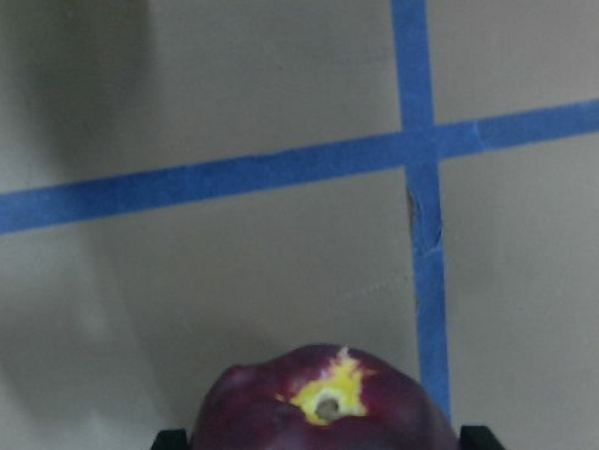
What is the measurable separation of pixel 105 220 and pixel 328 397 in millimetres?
72

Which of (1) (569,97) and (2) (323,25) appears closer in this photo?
(2) (323,25)

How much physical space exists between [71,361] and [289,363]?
61 millimetres

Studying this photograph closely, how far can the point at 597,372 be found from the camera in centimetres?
20.0

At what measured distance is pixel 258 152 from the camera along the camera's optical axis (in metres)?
0.151

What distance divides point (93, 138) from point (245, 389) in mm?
73

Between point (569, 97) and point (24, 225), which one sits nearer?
point (24, 225)

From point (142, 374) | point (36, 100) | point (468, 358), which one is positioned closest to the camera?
point (36, 100)

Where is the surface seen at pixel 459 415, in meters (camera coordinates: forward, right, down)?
(0.188, 0.054, 0.064)

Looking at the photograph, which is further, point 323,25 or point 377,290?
point 377,290

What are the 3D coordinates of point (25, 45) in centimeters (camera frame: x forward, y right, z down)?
(13.1, -6.4, -4.2)

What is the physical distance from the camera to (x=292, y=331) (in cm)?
16.5

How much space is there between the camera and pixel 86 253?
0.473 ft

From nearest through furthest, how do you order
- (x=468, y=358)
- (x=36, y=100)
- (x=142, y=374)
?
1. (x=36, y=100)
2. (x=142, y=374)
3. (x=468, y=358)

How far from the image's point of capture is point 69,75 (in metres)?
0.135

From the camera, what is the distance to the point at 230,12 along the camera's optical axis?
0.142 m

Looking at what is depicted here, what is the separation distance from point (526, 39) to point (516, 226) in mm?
55

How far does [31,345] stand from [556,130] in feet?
0.537

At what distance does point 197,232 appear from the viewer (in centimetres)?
15.1

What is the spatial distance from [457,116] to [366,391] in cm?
8.3

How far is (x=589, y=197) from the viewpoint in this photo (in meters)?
0.183

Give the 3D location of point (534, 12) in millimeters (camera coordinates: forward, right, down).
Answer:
(164, 67, -60)

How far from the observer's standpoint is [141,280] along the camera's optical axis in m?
0.149
